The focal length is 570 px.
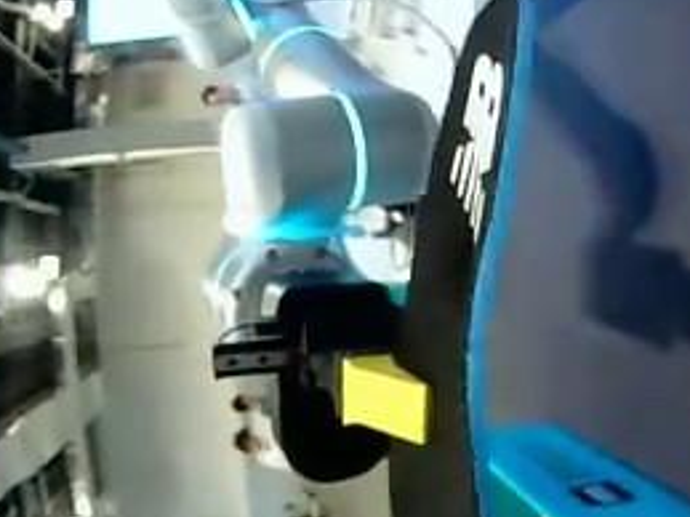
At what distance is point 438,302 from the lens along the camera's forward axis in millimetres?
180

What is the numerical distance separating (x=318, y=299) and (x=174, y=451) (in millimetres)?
7884

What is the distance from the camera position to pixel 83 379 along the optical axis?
7.134 meters

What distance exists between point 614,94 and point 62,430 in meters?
8.115

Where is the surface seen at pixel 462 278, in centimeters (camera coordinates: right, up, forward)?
(3.4, -0.6, 16.2)

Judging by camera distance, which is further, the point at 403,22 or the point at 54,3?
the point at 54,3

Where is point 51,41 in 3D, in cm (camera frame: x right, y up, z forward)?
(-389.5, 299.9, 641.4)

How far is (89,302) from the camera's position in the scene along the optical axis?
23.419ft

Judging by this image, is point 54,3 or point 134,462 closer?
point 54,3

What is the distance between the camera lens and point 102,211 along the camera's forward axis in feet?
23.205

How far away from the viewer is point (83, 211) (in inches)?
277.82

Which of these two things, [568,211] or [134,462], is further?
[134,462]

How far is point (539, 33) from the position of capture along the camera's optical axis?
75.6 centimetres

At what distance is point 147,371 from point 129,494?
6.209ft

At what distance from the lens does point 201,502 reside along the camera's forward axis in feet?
24.164

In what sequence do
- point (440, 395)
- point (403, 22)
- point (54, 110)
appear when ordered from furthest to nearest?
point (54, 110) → point (403, 22) → point (440, 395)

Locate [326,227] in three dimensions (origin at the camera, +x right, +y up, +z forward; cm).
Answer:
(-1.4, 2.4, 43.3)

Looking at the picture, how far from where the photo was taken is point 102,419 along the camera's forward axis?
7198 millimetres

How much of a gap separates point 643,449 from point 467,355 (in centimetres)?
47.9

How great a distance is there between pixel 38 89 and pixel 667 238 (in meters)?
7.527

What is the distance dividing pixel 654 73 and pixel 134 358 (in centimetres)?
760.2

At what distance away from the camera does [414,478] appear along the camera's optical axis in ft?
0.662

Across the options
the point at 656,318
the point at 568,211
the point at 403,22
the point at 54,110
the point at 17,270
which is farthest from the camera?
the point at 54,110
